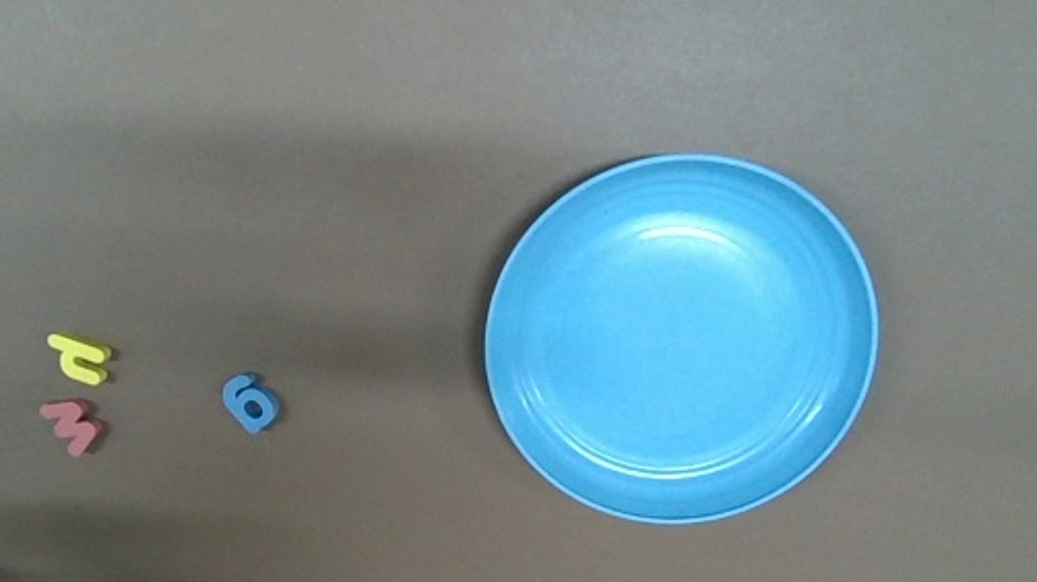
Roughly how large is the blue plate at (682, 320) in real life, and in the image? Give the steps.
Actual span ≈ 19.5 cm
Opposite edges: (486, 338), (876, 338)
Span in pixels = 876 - 486 = 390 px
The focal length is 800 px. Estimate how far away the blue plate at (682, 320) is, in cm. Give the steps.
Depth = focal length * actual span / span in pixels = 800 * 19.5 / 390 = 40.0 cm
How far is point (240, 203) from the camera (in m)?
0.428
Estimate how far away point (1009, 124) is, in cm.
38.5
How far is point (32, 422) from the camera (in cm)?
47.7
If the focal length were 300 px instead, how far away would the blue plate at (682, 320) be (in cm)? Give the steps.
Depth = focal length * actual span / span in pixels = 300 * 19.5 / 390 = 15.0 cm
